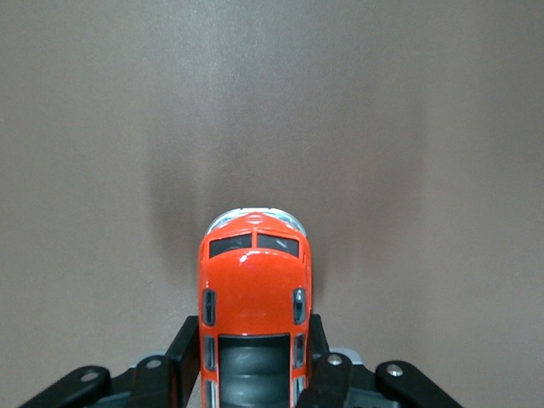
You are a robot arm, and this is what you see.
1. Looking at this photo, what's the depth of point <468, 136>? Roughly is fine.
The estimated depth of point <468, 136> from the camera is 17 centimetres.
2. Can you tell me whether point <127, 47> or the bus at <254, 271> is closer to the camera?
Of the bus at <254, 271> and point <127, 47>, the one nearer the lens is the bus at <254, 271>.
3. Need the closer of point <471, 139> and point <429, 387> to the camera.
Between point <429, 387> and point <471, 139>, the nearer to the camera turns out to be point <429, 387>.
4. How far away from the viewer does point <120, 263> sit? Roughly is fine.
Point <120, 263> has a depth from the camera of 16 centimetres.
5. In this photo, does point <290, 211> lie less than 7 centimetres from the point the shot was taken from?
No
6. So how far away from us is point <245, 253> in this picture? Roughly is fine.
Point <245, 253> is at a depth of 12 centimetres.
